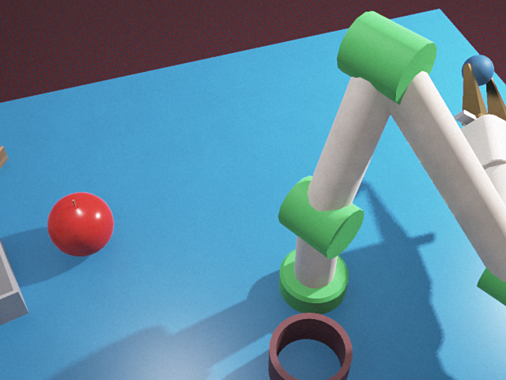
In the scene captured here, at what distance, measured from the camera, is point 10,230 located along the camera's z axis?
912 mm

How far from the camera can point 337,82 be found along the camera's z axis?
3.621 feet

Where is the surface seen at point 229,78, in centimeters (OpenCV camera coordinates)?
(-3.8, -18.0, 111.0)

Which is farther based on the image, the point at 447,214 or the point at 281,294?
the point at 447,214

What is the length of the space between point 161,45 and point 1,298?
1459 mm

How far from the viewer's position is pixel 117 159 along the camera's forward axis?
99.5 cm

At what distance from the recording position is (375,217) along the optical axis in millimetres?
926

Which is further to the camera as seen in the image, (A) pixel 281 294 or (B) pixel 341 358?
(A) pixel 281 294

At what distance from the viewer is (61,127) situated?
1038 millimetres

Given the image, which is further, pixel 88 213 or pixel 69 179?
pixel 69 179

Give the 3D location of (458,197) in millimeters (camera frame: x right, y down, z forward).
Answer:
(203, 7, 677)

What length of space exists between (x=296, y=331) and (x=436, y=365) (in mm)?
165

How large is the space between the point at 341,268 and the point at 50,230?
36.1cm

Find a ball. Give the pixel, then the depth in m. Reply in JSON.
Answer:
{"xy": [481, 68], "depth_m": 0.860}

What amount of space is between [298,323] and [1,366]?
0.34 m

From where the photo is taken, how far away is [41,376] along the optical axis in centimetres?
77.9

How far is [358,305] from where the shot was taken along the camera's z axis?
2.749ft

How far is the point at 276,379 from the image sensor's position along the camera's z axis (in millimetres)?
747
